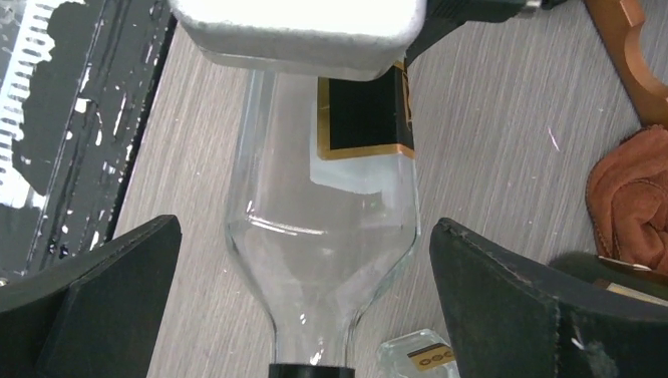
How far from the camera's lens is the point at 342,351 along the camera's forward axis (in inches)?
5.63

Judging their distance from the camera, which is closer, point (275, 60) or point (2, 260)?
point (275, 60)

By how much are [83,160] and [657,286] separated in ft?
1.54

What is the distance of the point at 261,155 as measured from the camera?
0.481ft

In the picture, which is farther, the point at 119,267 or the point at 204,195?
the point at 204,195

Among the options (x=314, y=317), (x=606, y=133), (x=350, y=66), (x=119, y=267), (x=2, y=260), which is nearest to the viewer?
(x=350, y=66)

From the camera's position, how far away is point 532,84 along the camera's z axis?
0.42 metres

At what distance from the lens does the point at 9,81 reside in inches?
14.64

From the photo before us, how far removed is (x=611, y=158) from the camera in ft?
1.38

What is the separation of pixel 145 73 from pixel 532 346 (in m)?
0.39

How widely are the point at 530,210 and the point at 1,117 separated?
50.1 centimetres

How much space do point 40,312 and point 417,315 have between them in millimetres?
384

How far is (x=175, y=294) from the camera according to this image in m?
0.40

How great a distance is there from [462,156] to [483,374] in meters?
0.33

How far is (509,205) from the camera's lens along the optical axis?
1.397ft

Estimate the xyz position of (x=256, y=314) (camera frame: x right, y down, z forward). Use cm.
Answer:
(-7.3, 11.7, 40.5)

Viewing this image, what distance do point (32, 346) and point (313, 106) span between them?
110mm

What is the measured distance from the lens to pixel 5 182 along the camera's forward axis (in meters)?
0.38

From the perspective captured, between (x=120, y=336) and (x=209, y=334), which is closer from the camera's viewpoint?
(x=120, y=336)

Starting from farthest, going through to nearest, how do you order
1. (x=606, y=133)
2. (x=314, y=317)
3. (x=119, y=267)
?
(x=606, y=133)
(x=314, y=317)
(x=119, y=267)

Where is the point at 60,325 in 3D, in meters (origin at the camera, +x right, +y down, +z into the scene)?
(-0.051, 0.025, 0.078)

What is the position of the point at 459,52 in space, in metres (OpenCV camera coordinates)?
(0.120, -0.130, 0.416)

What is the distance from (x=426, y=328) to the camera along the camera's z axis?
1.374 feet
